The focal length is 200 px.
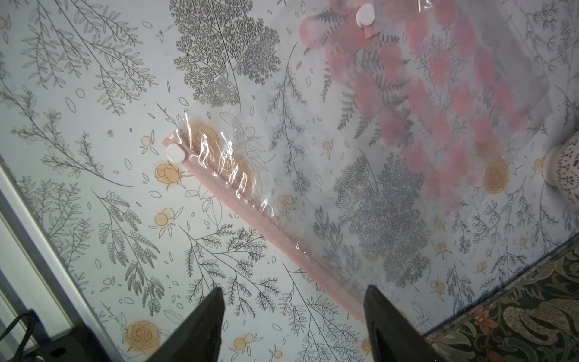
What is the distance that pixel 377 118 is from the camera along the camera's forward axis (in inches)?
8.35

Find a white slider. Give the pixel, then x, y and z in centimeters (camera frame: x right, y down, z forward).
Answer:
[175,154], at (-9.8, -2.2, 16.9)

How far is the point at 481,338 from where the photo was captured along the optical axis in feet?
0.790

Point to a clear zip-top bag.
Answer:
[360,203]

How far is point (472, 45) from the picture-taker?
0.740 ft

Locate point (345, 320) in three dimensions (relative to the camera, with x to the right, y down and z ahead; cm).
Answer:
(5.9, 14.4, 22.7)

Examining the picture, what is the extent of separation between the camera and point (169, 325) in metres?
0.191

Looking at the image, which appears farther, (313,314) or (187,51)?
(313,314)

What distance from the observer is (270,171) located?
0.196 meters

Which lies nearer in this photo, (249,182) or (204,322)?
(204,322)

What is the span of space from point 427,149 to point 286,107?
16.4 centimetres

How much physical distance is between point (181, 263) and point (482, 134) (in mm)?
354

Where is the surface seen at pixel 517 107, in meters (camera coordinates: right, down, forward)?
(0.274, -0.085, 0.246)

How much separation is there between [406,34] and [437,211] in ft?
0.607

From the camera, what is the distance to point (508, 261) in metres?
0.268

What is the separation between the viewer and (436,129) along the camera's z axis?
0.227 metres

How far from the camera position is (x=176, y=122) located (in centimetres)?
17.6

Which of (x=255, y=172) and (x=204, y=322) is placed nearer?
(x=204, y=322)

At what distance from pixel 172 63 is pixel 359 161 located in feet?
0.629
